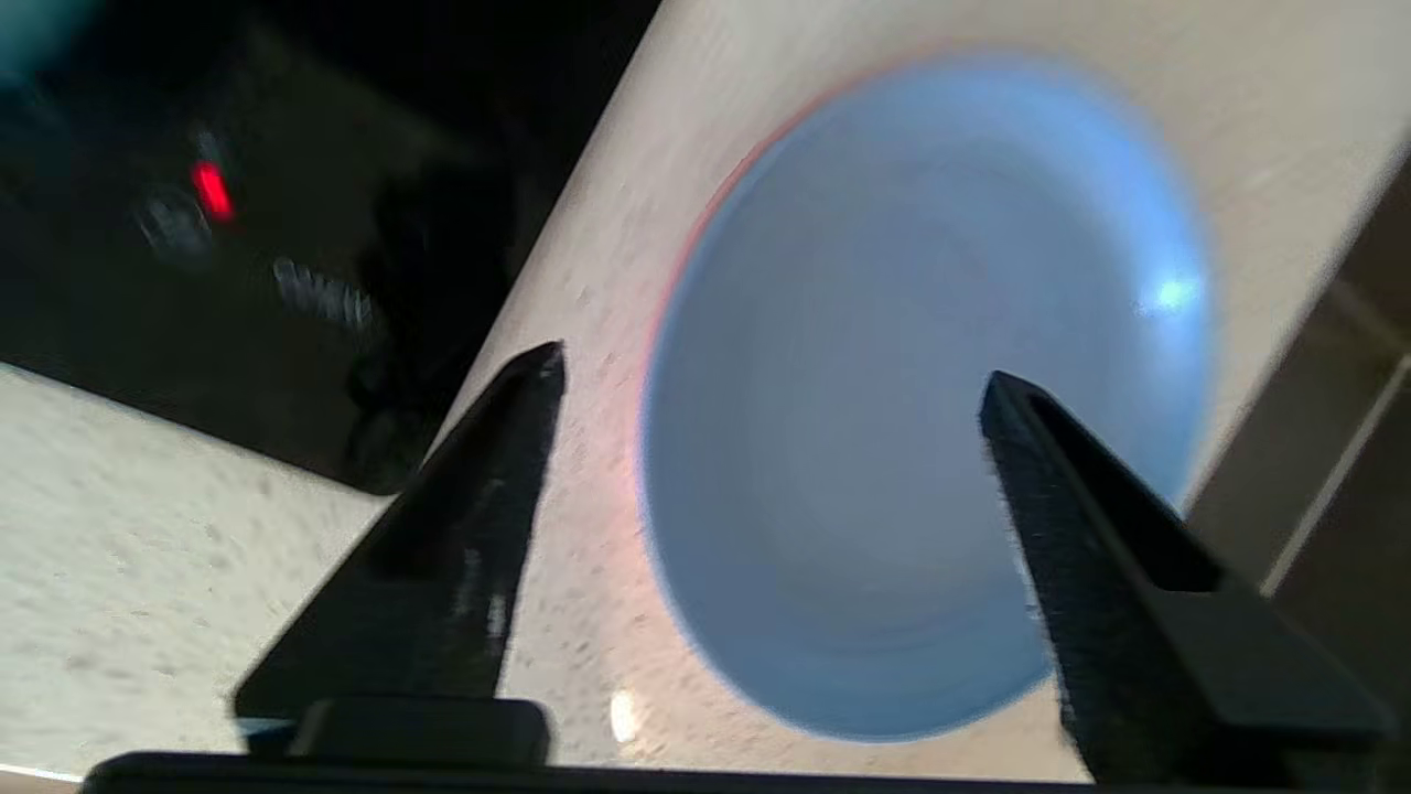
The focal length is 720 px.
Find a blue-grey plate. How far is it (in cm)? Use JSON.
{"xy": [925, 386], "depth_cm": 24.7}
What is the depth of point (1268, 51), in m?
0.270
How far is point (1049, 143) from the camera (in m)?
0.223
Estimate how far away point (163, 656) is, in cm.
19.0
